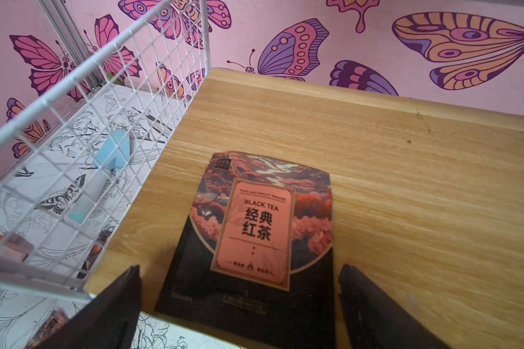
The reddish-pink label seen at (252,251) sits 13mm from the gripper's fingertips.
